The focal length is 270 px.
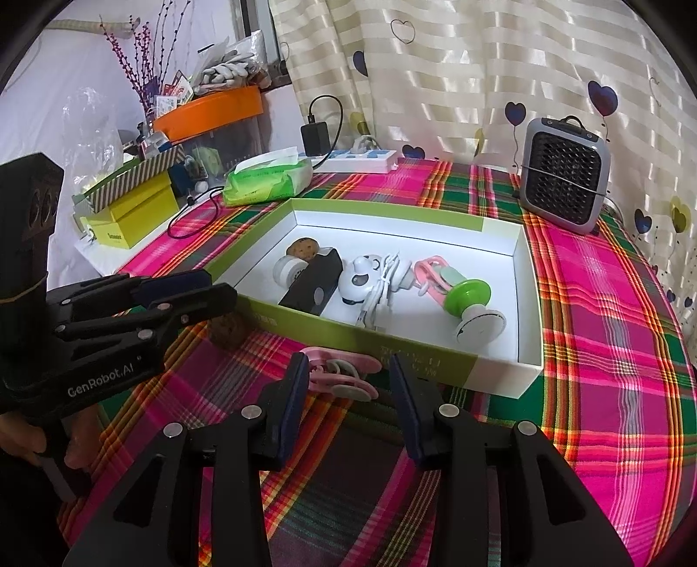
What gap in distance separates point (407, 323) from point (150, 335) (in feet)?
0.499

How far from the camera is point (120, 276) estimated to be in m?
0.134

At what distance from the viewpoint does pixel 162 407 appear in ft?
0.480

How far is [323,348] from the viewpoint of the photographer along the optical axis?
15.5cm

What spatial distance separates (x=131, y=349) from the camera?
0.075 metres

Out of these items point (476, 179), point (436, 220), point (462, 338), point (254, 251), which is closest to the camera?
point (462, 338)

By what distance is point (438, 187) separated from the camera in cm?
35.2

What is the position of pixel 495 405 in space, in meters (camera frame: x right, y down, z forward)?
(0.085, 0.065, 0.126)

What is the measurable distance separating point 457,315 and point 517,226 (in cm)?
11.2

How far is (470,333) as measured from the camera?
0.143 metres

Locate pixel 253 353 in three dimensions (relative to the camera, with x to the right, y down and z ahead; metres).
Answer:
(-0.065, 0.043, 0.177)

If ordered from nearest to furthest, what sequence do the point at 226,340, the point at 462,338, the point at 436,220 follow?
the point at 462,338 → the point at 226,340 → the point at 436,220

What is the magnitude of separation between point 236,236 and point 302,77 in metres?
0.400

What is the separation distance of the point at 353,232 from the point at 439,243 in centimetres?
8.8

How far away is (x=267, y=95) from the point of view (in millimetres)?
505

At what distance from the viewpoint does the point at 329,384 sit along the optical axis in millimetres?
140

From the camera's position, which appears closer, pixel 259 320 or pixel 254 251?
pixel 259 320

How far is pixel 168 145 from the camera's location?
1.493ft

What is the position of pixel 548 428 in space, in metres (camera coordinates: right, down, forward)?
(0.116, 0.078, 0.107)

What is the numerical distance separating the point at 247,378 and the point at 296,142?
0.601 meters

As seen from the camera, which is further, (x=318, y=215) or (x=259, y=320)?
(x=318, y=215)

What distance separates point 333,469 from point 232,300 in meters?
0.111

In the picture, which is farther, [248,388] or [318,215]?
[318,215]
